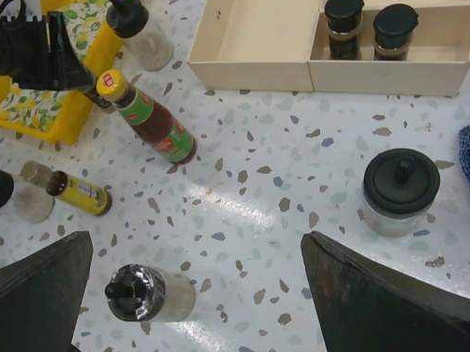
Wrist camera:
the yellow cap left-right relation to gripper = left
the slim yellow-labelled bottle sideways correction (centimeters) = left 16.9
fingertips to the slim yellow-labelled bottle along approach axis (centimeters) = 24.3
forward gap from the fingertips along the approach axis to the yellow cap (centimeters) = 25.7
